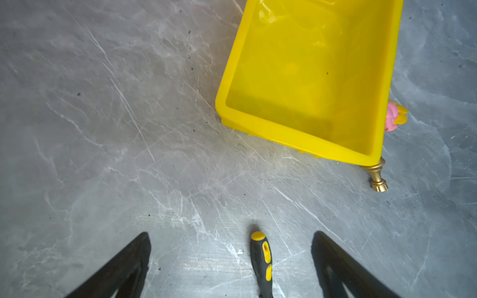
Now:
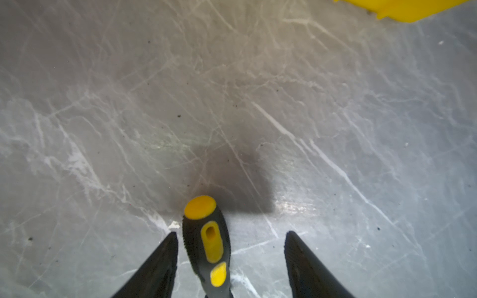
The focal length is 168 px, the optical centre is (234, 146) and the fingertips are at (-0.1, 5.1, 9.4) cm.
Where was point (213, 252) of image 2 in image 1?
[267, 257]
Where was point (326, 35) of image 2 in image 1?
[298, 162]
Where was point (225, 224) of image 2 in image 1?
[269, 245]
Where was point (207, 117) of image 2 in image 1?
[256, 194]
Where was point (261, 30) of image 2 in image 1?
[275, 161]
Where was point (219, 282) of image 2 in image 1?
[269, 278]
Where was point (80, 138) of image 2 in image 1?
[200, 207]
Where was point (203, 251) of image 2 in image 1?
[263, 256]
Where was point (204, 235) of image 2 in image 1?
[263, 247]
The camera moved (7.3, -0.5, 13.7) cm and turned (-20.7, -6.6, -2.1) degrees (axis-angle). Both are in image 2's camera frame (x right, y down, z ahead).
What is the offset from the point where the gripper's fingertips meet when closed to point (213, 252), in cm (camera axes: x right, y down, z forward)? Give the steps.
Match in image 1: (267, 257)
Lens distortion: small
Corrected for the turn = (267, 257) rotated by (20.7, 6.6, 2.1) degrees = (279, 187)
Parallax in x = 279 - 213 = 66 px
Pixels from centre = 279 - 234 = 45 px
Depth = (focal length · move right - pixels from centre · move ahead) / parallax = (168 · 7.3 - 45 · 13.7) / 66 = (1226.4 - 616.5) / 66 = 609.9 / 66 = 9.2 cm
Right of the camera ≈ -1.2 cm
Down from the camera ≈ 5.4 cm
Offset = (right, down, depth) - fingertips = (-1.2, 5.4, 9.2) - (-0.1, 5.1, 9.4) = (-1.1, 0.3, -0.2) cm
Between the fingers? yes
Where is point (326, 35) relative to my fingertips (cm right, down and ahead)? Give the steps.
Match in image 1: (298, 162)
Lens distortion: small, but non-square pixels can throw off triangulation
Depth by eye ≈ 8.9 cm
Right of the camera ≈ 4.9 cm
Down from the camera ≈ -5.5 cm
Offset = (right, down, depth) - fingertips = (4.9, -5.5, 8.9) - (-0.1, 5.1, 9.4) = (5.0, -10.6, -0.5) cm
Between the fingers? no
